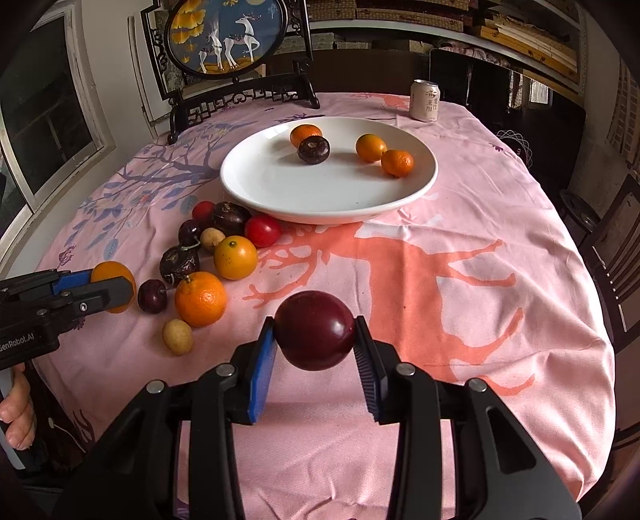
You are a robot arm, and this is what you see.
Question: Where should a robot be, right or left of the small yellow fruit at pixel (177, 337), to push it away from the side edge of the picture it's nearest?
Answer: left

Question: Suppose the image is cut down the middle and the two halves trade places. Would the small yellow fruit at pixel (177, 337) then sit in the right-hand half?
Answer: yes

Question: Were the wrist camera rolled upside down about its lens axis, would the drink can at pixel (425, 100) show up to the right or left of the dark red plum at pixel (315, 335)?
Answer: left

Question: If the dark red plum at pixel (315, 335) and the small yellow fruit at pixel (177, 337) swapped places, would the dark red plum at pixel (315, 335) end up closer to the camera than it is now?
Answer: no

Question: Suppose the dark red plum at pixel (315, 335) gets towed away from the drink can at pixel (425, 100). Which side of the dark red plum at pixel (315, 335) is at the back, right or left?
Answer: right

Question: Of the dark red plum at pixel (315, 335) and the drink can at pixel (425, 100), is the drink can at pixel (425, 100) the one that isn't nearer the camera?
Answer: yes

